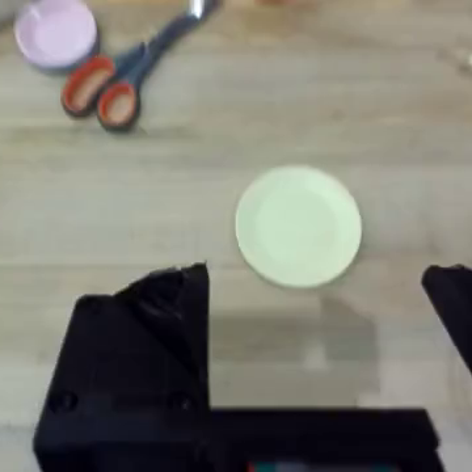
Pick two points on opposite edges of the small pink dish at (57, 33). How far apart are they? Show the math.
Actual size ≈ 8.4 cm
Opposite edges: (15, 37), (100, 37)
Size in pixels = 100 − 15 = 85 px
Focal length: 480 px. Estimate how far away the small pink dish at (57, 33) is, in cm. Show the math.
Depth = focal length × actual size ÷ size in pixels = 480 × 8.4 ÷ 85 = 47.4 cm
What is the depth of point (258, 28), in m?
0.496
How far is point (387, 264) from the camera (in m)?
0.436
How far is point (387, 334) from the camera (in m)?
0.421
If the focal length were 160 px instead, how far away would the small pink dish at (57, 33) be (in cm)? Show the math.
Depth = focal length × actual size ÷ size in pixels = 160 × 8.4 ÷ 85 = 15.8 cm
